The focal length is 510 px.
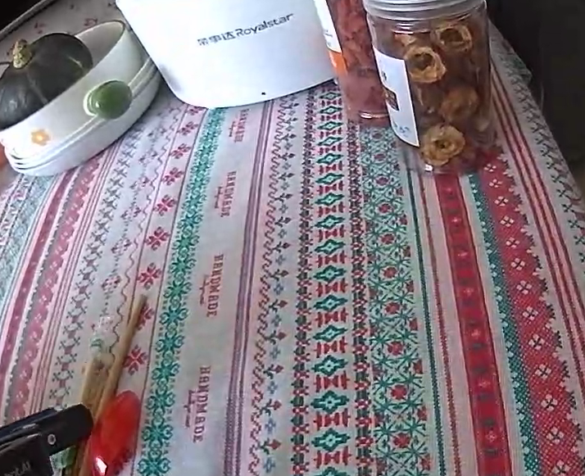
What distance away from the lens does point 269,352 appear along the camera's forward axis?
0.244 m

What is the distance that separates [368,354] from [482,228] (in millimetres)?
91

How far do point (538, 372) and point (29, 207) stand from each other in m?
0.431

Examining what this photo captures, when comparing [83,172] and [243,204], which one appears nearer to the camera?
[243,204]

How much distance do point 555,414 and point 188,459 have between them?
16.8cm

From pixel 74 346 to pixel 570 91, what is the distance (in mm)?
574

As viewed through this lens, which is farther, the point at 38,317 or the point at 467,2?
the point at 38,317

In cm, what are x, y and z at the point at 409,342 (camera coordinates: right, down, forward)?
(5.3, 4.7, 22.1)

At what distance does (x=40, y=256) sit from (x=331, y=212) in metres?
0.239

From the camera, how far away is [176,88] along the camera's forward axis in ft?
1.313

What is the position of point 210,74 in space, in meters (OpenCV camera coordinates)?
(-0.062, -0.122, 0.355)

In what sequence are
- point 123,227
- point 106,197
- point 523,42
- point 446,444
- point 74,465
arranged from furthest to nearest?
point 523,42, point 106,197, point 123,227, point 74,465, point 446,444

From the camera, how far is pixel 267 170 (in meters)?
0.332

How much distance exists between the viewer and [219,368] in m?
0.249

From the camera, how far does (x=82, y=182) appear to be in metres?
0.414

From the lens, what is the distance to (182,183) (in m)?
0.356

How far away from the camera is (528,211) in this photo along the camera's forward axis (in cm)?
24.8

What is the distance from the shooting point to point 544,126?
29.1cm

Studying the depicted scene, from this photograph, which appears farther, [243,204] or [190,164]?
[190,164]

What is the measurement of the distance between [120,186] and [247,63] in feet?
0.443

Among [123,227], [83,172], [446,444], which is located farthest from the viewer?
[83,172]

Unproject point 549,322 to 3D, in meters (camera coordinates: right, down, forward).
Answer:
(0.114, 0.034, 0.202)

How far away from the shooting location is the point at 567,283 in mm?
212
